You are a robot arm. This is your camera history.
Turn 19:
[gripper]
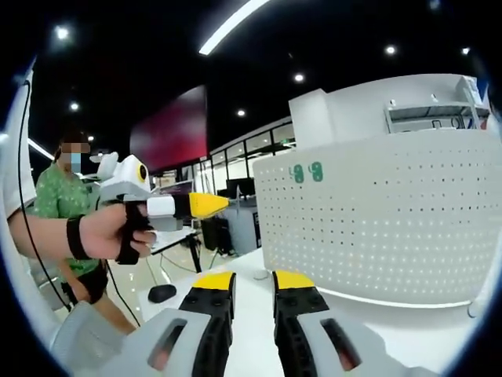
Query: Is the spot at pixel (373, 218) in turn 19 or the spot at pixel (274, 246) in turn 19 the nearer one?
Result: The spot at pixel (373, 218) in turn 19
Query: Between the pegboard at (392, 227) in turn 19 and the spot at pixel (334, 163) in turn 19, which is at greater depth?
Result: The spot at pixel (334, 163) in turn 19
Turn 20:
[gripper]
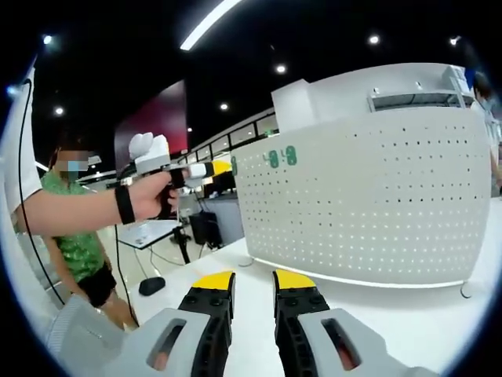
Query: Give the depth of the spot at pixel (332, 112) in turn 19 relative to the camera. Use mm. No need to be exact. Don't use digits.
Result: Two thousand four hundred sixteen millimetres
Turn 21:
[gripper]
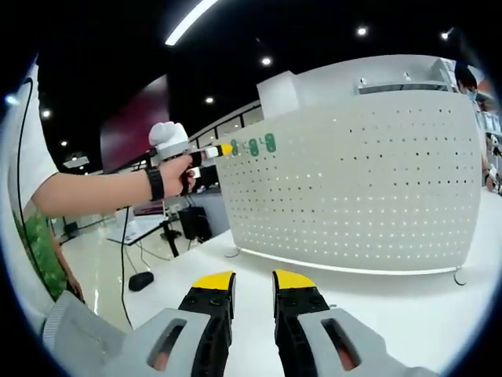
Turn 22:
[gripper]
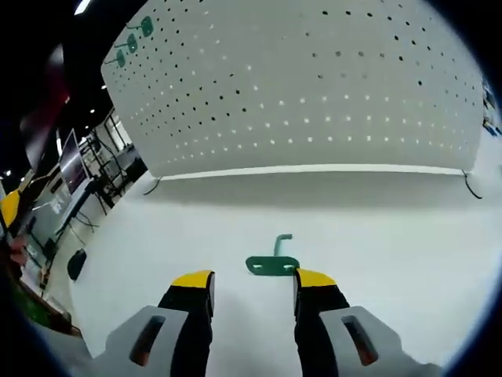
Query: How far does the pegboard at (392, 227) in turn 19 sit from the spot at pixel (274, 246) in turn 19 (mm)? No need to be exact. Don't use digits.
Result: Three hundred forty-two millimetres
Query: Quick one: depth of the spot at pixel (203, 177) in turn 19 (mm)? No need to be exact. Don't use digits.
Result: Six thousand three hundred ninety-eight millimetres
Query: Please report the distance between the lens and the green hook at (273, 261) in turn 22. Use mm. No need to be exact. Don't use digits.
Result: One hundred twenty-five millimetres
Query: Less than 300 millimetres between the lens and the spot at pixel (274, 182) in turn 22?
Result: Yes
